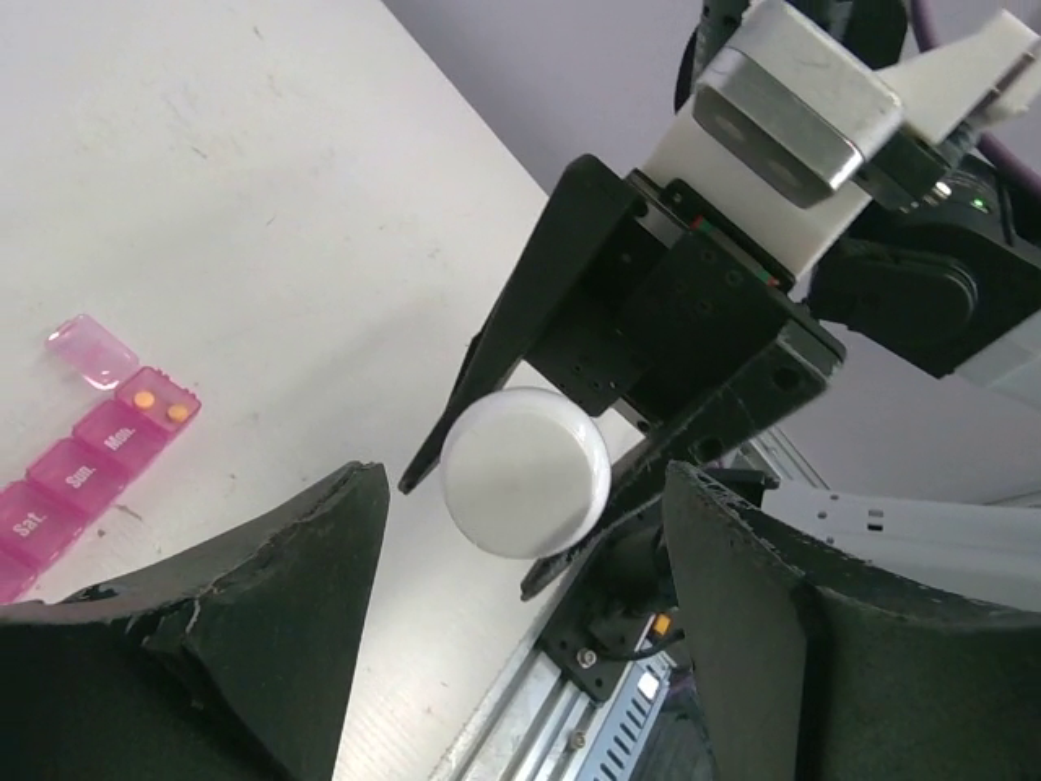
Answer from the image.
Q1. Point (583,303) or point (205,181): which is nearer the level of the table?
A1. point (205,181)

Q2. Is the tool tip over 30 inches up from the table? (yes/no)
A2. no

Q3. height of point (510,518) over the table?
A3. around 10.4 inches

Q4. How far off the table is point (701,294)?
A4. around 11.6 inches

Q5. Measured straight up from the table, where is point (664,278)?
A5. around 11.4 inches

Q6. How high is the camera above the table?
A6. around 15.8 inches

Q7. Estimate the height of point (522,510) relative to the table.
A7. around 10.6 inches

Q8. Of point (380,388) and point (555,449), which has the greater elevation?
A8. point (555,449)

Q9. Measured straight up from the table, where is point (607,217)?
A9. around 11.6 inches

